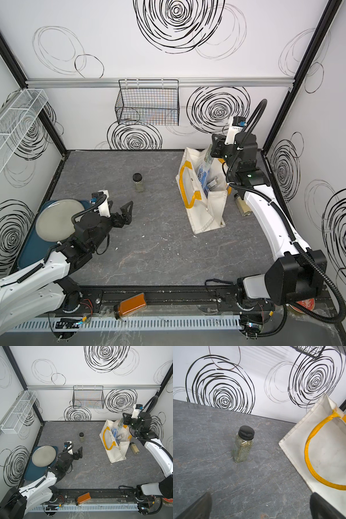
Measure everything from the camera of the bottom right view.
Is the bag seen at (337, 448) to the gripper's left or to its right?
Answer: right
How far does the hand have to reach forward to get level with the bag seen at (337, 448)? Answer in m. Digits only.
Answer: 0.20
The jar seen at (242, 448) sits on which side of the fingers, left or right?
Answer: left
